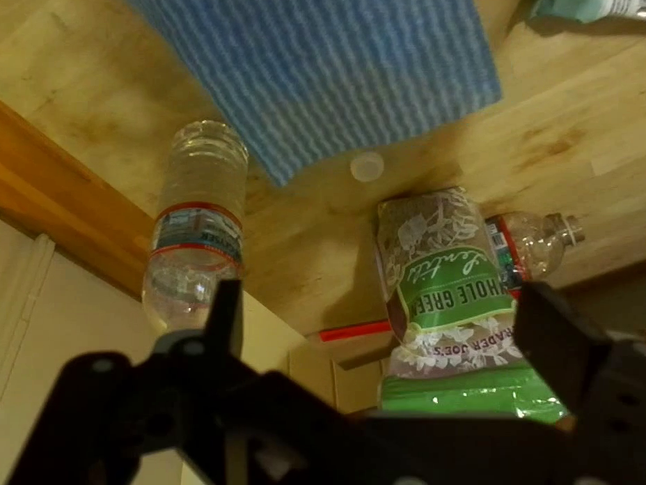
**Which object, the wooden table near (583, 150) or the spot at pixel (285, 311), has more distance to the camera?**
The spot at pixel (285, 311)

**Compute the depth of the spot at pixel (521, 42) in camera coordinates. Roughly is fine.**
37 cm

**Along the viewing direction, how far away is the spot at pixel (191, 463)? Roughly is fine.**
11 cm

